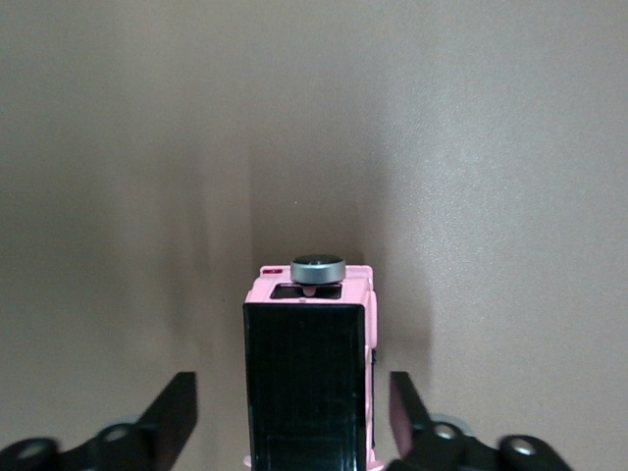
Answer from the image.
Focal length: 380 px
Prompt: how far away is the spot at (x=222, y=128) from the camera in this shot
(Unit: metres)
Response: 0.171 m

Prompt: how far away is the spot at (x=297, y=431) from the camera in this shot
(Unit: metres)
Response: 0.130 m

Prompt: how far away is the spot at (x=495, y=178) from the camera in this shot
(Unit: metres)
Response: 0.159 m

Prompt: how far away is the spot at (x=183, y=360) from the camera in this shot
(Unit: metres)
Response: 0.188 m

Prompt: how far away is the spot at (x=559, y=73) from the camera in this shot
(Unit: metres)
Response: 0.151 m

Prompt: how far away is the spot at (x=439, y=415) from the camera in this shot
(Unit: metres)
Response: 0.175 m

